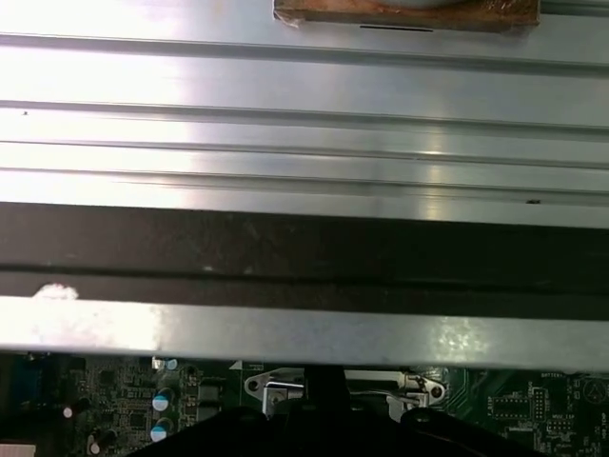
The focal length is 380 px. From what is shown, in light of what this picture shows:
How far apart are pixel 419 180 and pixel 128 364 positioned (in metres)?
0.192

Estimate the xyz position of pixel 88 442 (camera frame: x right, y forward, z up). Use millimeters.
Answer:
(-108, 188, -106)

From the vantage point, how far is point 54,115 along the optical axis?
8.87 inches

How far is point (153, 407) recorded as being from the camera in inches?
7.47

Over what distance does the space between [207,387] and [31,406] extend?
87 millimetres

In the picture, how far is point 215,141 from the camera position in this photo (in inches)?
8.93

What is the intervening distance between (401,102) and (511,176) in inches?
3.24

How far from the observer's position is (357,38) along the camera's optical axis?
0.227 m

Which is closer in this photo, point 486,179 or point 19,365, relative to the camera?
point 19,365

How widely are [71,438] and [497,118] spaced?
29.5 centimetres

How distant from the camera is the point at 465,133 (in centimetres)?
23.1

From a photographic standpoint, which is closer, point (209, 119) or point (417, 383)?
point (417, 383)

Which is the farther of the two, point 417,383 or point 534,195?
point 534,195

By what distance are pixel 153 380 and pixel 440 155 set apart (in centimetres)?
20.5

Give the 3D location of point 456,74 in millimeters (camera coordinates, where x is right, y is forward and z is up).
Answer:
(94, 229, 97)

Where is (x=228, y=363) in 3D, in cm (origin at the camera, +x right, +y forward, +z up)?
(-3.8, 19.3, -6.7)

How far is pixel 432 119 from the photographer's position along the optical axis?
0.746 ft

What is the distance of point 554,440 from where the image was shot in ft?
0.636

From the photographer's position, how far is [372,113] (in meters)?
0.227

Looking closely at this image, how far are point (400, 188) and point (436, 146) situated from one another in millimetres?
34

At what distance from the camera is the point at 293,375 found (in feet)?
0.629
